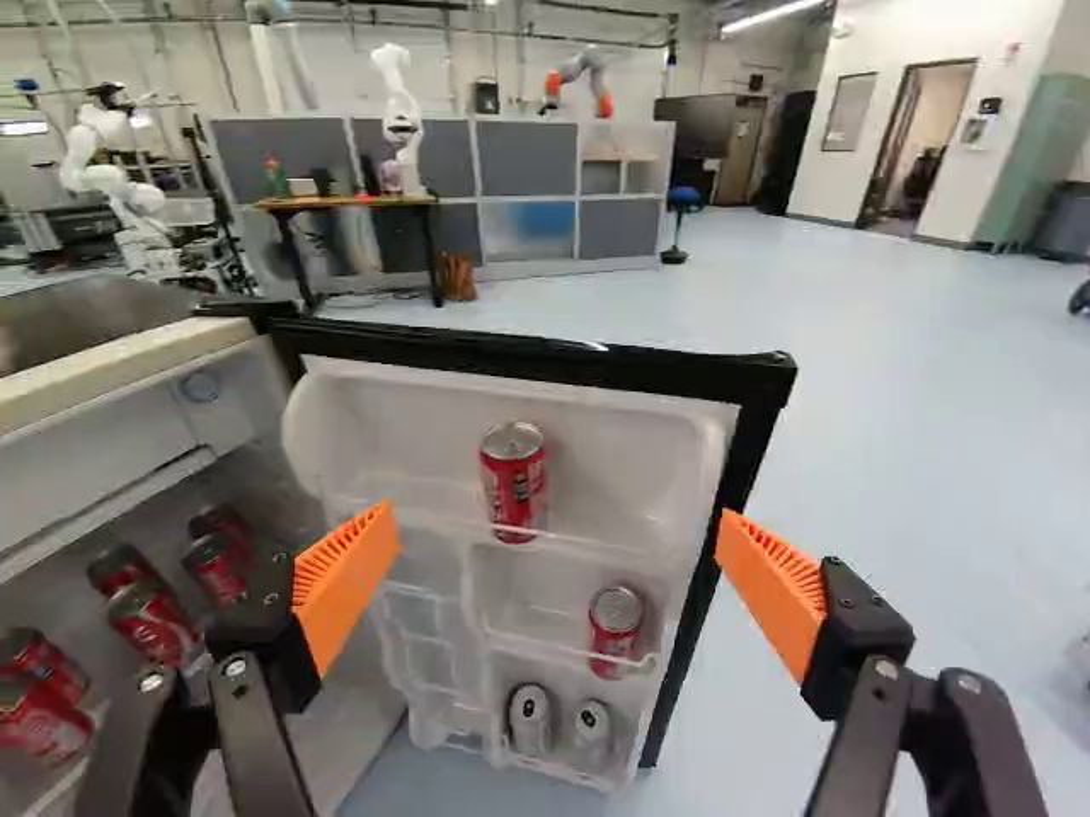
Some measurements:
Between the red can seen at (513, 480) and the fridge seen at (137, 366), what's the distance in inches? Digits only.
12.3
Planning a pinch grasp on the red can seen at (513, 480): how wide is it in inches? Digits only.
2.1
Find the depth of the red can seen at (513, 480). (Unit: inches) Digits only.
13.3
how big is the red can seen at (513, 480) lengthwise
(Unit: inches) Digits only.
4.4
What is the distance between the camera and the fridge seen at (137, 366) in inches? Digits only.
12.5
